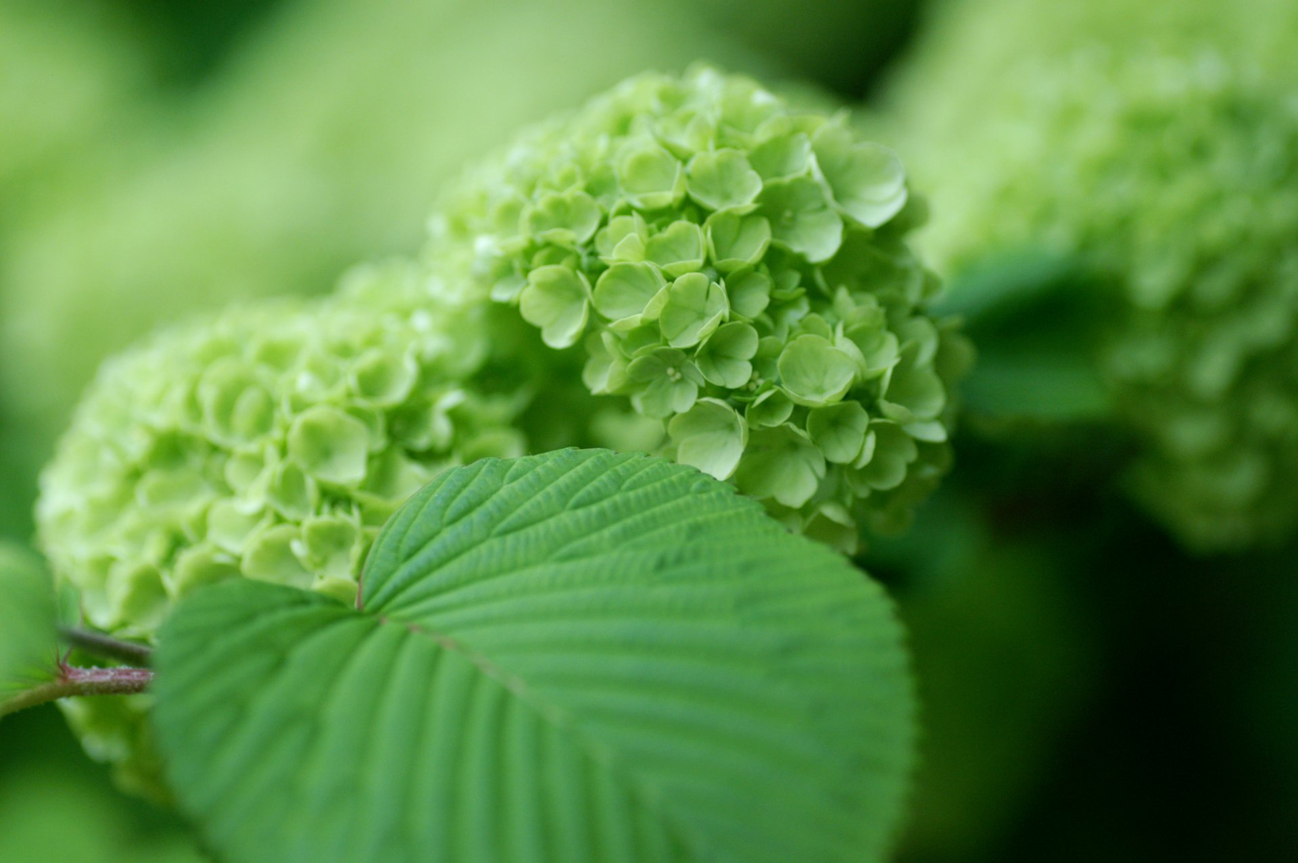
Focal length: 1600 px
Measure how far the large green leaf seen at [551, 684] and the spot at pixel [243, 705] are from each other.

3.0 centimetres

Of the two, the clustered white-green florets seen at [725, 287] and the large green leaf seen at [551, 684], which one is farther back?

the clustered white-green florets

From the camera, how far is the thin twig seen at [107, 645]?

18.0 centimetres

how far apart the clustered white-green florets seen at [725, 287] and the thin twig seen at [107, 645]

8.1 centimetres

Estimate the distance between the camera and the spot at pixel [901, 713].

15.2 centimetres

